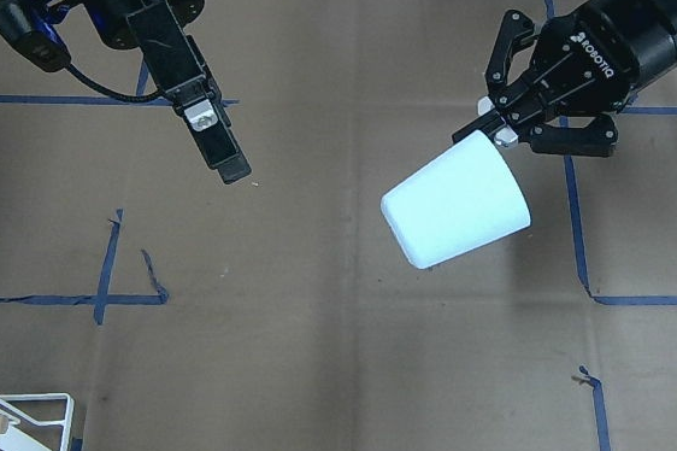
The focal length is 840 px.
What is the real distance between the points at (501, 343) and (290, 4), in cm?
49.1
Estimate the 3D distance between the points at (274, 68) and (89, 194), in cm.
25.2
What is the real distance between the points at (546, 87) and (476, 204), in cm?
10.1
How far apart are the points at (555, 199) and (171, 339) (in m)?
0.430
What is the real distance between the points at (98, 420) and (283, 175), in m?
0.306
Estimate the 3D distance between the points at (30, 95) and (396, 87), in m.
0.416
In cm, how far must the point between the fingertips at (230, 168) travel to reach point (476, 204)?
17.0
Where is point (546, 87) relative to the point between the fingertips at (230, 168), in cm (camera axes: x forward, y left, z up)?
1.3, -21.8, 5.7
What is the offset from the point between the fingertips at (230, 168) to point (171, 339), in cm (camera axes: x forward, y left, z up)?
25.1, 11.5, -16.6
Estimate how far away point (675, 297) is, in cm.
87.1
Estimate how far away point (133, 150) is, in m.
0.933
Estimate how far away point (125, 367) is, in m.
0.806
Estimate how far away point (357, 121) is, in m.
0.955
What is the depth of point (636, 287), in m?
0.871
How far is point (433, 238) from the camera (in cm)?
55.6
